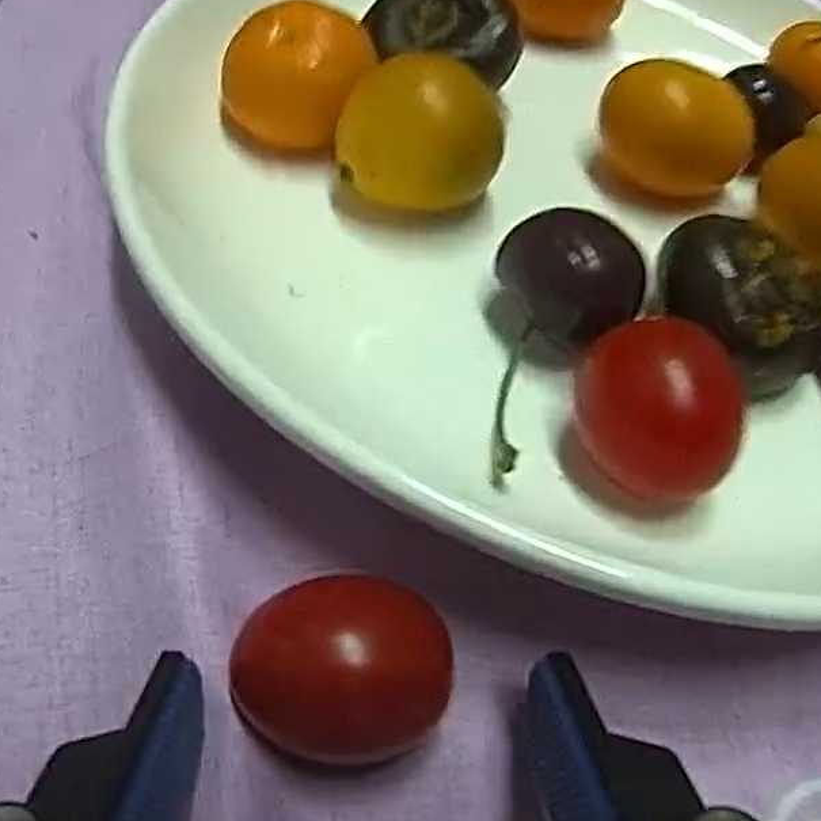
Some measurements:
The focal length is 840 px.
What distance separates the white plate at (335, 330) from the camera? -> Roughly 6.5in.
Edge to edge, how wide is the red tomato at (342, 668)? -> roughly 1.3in
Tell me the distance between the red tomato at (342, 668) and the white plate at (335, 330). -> 3.0in
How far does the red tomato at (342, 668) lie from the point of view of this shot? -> Around 4.4in.
